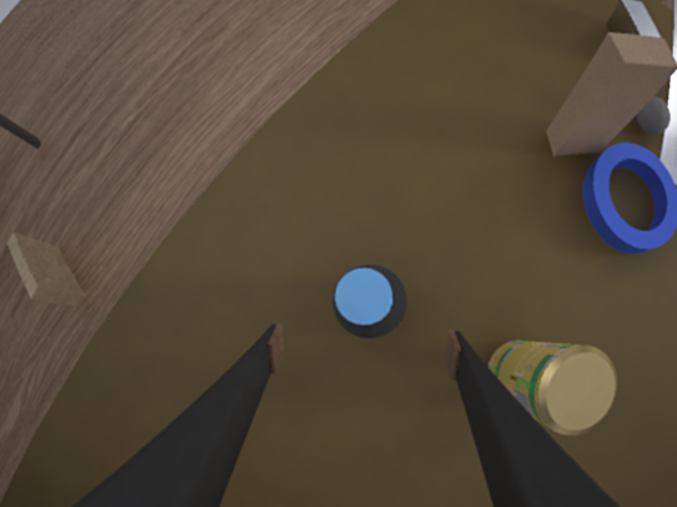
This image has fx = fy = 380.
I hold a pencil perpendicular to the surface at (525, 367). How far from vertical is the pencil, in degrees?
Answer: 90°
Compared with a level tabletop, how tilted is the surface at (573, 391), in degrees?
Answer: 0°
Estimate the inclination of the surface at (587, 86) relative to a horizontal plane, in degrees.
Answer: 90°
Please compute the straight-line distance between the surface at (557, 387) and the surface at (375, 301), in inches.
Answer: 4.4 inches
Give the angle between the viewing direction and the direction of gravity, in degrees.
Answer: 14°
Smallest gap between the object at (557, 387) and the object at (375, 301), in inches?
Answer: 3.3 inches
